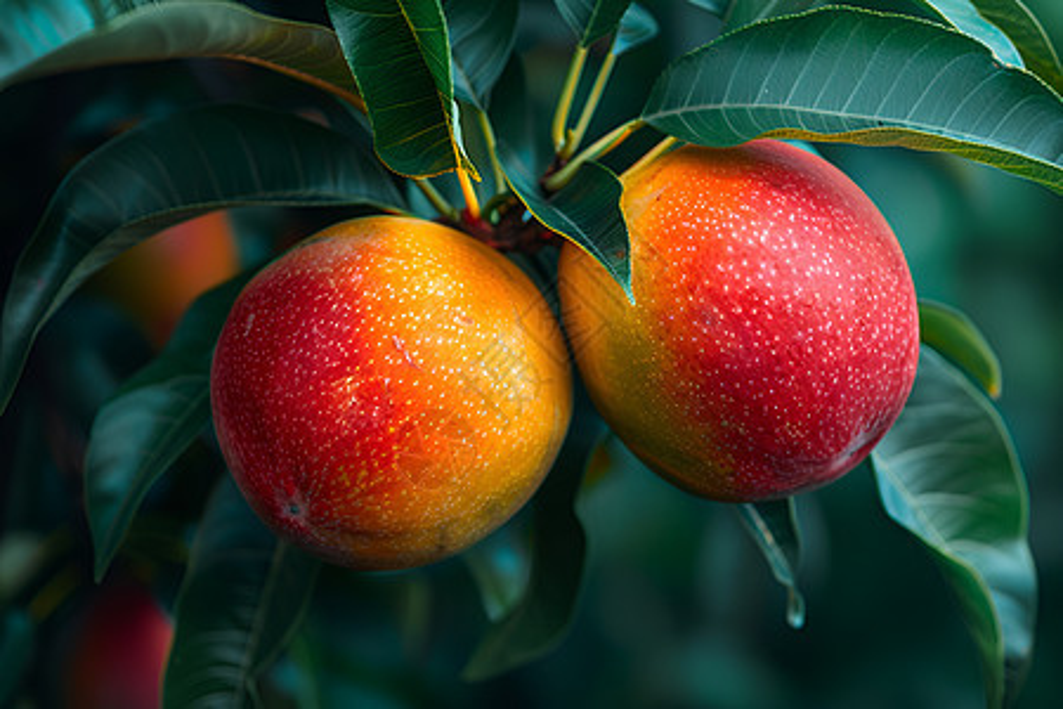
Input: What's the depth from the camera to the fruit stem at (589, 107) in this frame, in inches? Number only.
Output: 15.4
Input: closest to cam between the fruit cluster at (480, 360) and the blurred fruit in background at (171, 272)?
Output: fruit cluster
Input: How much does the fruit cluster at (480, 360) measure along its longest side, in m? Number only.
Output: 0.158
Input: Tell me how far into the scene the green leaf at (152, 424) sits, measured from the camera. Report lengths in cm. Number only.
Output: 40.5
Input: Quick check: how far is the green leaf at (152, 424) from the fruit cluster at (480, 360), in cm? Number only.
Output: 10.8
